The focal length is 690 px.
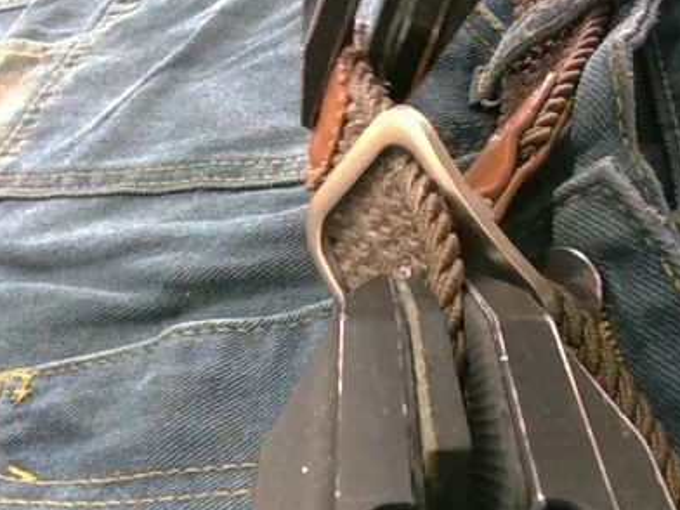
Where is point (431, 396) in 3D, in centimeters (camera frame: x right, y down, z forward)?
(0.9, 1.4, 6.5)

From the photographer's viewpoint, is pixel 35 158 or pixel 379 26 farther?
pixel 35 158

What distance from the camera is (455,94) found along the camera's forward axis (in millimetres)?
184

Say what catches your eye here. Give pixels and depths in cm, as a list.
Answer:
- silver buckle (368, 148): 10.8 cm

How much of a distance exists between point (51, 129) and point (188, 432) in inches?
6.96

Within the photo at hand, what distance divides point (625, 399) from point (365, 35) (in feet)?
0.296

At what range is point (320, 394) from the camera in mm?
68

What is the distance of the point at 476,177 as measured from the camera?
127 mm

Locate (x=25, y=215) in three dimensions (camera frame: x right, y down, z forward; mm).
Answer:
(-109, -13, 242)

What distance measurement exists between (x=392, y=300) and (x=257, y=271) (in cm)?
9.5

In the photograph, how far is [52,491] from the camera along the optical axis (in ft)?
0.510

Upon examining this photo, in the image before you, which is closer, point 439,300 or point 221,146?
point 439,300

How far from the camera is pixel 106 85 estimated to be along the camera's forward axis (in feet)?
0.940

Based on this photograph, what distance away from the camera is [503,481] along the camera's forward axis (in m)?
0.061

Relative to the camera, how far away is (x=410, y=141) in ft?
0.330

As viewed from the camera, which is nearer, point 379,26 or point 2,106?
point 379,26

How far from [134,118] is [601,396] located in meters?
0.226

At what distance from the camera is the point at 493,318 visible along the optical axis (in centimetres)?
7.3
